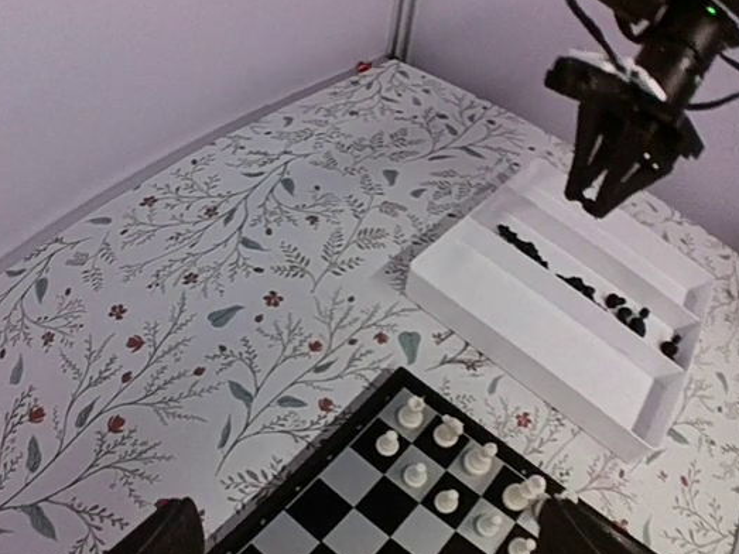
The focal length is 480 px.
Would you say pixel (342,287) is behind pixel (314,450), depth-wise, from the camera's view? Yes.
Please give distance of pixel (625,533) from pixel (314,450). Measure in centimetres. 24.8 centimeters.
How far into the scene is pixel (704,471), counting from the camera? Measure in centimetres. 34.3 centimeters.
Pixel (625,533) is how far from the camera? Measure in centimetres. 29.6 centimeters.
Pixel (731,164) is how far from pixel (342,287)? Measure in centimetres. 58.9 centimeters.
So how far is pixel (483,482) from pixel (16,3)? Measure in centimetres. 55.2 centimeters.
